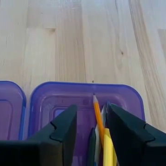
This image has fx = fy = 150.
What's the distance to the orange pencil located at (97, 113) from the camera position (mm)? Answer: 210 millimetres
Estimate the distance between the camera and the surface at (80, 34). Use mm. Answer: 259 millimetres
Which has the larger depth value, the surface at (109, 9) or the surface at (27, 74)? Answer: the surface at (109, 9)
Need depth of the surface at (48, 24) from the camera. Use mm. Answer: 255 millimetres
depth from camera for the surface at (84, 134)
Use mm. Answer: 205 millimetres
